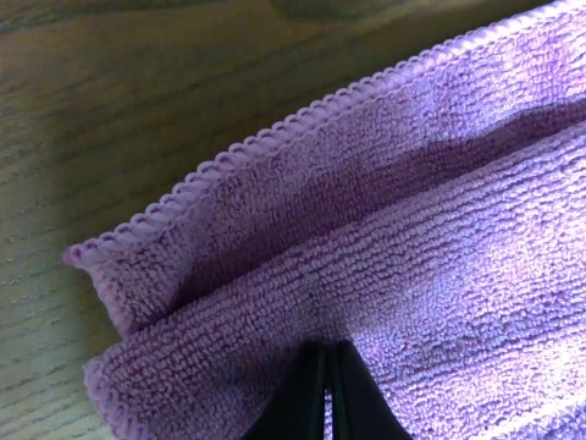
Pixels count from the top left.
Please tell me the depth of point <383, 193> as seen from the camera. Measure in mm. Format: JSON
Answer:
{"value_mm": 86}
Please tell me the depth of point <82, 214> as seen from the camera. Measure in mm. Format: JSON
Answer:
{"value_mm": 86}
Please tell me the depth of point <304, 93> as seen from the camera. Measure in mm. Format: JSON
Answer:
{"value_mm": 86}
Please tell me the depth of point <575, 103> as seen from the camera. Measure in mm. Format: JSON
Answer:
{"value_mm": 85}
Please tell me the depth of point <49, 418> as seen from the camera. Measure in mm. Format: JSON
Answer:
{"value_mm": 95}
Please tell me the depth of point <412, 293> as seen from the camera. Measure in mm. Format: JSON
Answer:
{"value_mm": 83}
